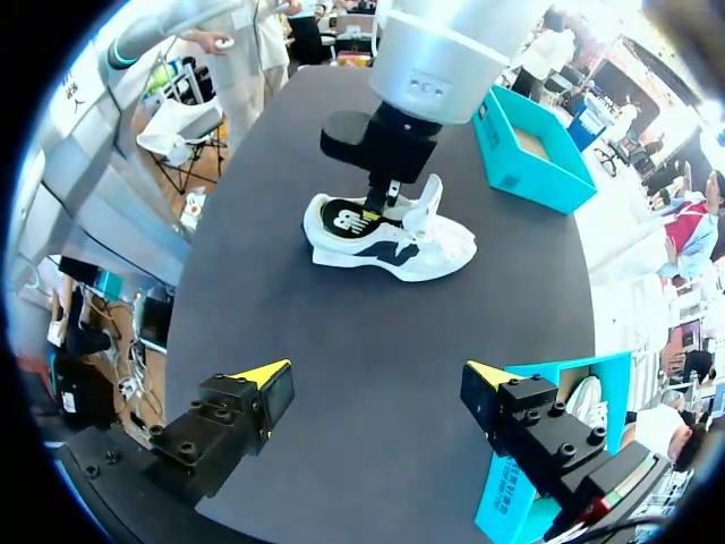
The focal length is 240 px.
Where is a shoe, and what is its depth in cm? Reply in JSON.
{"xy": [421, 246], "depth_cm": 35.0}
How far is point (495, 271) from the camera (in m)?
0.435
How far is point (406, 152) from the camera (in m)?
0.197
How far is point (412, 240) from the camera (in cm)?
33.3
